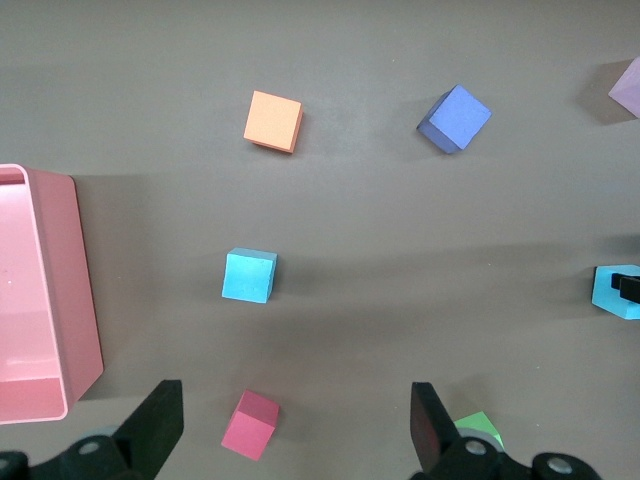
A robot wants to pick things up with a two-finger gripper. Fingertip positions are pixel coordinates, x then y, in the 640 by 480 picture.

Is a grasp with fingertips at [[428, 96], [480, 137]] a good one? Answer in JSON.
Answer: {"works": true}

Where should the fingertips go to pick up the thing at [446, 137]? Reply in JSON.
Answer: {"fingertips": [[428, 101], [474, 140]]}

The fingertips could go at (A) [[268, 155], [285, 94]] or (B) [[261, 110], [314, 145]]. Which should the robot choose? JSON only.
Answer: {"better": "A", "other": "finger_hits_object"}

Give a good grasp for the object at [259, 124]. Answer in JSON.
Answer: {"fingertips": [[244, 116], [304, 132]]}

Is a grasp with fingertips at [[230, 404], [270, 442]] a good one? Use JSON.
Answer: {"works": true}

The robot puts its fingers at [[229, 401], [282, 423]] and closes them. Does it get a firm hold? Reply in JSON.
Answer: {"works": true}

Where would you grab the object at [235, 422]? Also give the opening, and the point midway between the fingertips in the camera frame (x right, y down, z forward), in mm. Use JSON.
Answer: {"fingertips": [[225, 413], [275, 433]], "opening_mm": 81, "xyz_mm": [-108, 268, 577]}

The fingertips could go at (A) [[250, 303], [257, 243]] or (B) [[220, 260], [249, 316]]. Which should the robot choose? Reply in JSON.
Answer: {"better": "A", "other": "slips"}

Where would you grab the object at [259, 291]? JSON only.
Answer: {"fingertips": [[222, 268], [279, 278]]}

